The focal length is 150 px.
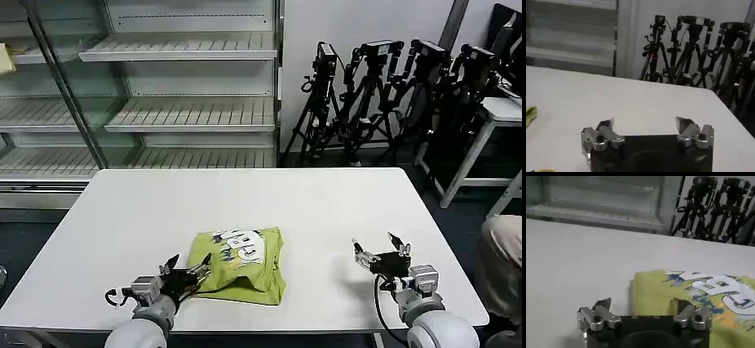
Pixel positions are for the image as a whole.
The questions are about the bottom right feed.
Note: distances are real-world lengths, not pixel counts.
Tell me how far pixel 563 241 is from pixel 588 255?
0.11 m

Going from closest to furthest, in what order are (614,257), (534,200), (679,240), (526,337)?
(526,337) → (614,257) → (679,240) → (534,200)

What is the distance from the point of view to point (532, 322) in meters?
0.18

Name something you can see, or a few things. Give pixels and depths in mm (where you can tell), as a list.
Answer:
- clothes (708,297)
- fabric (642,305): 229 mm

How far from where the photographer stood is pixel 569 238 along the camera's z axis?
0.44m

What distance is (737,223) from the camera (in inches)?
54.99

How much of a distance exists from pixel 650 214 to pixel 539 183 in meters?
0.87

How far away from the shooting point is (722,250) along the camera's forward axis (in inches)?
21.91

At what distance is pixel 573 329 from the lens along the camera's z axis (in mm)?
184

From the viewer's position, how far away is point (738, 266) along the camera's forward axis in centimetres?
44.4

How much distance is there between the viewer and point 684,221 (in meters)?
1.24

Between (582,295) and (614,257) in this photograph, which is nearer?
(582,295)

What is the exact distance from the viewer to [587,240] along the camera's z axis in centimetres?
44.7

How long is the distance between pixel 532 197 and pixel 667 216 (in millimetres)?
939

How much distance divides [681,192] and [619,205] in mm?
615

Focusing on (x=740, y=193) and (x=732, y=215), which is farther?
(x=732, y=215)

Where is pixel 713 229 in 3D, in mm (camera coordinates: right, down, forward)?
(562, -254, 1216)

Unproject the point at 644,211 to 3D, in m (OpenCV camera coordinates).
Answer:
(0.035, -0.436, 1.337)
